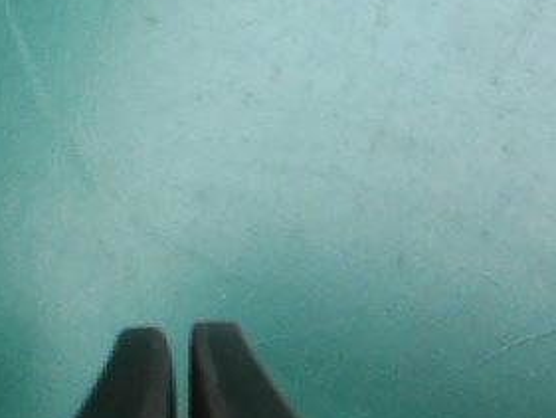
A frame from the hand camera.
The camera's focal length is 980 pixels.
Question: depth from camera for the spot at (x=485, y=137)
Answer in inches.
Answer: 10.8 in

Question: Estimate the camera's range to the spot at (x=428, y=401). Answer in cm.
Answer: 25.8 cm

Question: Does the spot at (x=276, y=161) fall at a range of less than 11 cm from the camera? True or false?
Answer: False

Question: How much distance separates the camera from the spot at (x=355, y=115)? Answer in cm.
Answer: 26.1 cm

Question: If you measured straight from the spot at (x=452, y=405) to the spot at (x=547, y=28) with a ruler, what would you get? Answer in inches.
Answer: 4.3 in

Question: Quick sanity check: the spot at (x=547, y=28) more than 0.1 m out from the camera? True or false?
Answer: True

